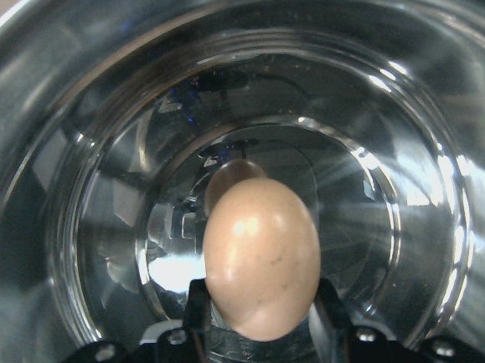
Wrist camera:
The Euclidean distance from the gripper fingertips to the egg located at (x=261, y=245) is 43 millimeters.
